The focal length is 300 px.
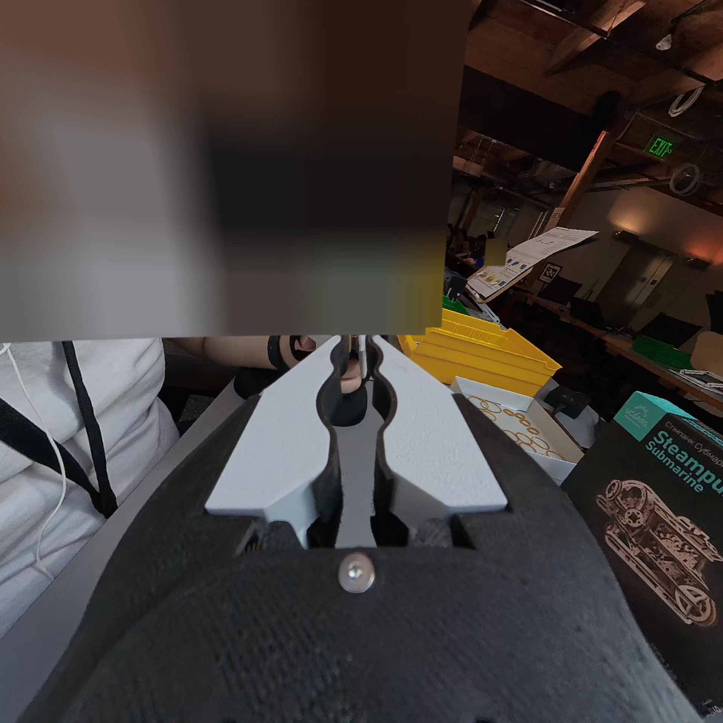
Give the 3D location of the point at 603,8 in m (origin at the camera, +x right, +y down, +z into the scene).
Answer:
(2.432, -3.543, 3.044)

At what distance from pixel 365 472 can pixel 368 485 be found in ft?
0.06

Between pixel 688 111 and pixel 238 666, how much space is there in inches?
261.74

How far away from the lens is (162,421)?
0.36 meters

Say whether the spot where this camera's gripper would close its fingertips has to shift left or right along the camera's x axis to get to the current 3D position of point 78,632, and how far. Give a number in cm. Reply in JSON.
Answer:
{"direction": "left", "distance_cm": 4.3}

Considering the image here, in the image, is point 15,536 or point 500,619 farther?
point 15,536

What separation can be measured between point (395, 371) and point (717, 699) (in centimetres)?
35.8

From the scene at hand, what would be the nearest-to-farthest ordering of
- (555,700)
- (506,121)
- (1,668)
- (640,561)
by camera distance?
1. (555,700)
2. (1,668)
3. (640,561)
4. (506,121)

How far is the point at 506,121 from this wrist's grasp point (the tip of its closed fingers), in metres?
5.61

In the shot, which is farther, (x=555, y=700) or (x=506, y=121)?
(x=506, y=121)

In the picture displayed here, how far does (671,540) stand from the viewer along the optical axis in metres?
0.27

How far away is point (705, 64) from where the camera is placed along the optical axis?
3.16 meters

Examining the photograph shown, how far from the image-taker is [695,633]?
0.23m

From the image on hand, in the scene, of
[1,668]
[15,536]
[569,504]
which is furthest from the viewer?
[15,536]

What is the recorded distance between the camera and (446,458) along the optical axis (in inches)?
2.94

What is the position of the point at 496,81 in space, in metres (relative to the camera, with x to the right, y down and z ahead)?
(1.788, -3.699, 4.007)

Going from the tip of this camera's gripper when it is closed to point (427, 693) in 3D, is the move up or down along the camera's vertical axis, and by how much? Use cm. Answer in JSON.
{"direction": "down", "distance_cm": 5.5}

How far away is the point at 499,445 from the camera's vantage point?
3.06 inches

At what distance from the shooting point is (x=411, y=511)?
0.07 metres

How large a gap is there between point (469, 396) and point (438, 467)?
21.64 inches

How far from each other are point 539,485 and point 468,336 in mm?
743

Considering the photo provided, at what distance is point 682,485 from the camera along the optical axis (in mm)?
267

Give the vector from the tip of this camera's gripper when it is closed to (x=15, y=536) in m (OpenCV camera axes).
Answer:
(-0.228, 0.130, 0.048)

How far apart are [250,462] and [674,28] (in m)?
5.30

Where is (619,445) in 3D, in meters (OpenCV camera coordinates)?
(0.282, 0.092, 0.332)

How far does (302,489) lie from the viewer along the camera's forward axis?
68mm

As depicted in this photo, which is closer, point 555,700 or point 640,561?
point 555,700
